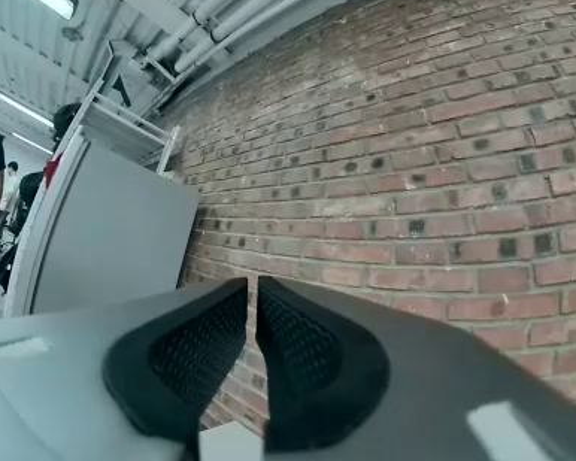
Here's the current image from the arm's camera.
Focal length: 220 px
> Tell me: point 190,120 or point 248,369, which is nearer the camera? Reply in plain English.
Checking point 190,120 against point 248,369, the one with less depth is point 248,369.
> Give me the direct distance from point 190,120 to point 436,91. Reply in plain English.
The distance of point 190,120 from point 436,91 is about 1.469 m.
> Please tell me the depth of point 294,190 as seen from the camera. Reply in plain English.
Judging by eye, point 294,190 is 0.725 m from the camera.
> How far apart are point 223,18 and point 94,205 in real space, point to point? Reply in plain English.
Point 223,18 and point 94,205 sit about 1.323 m from each other.
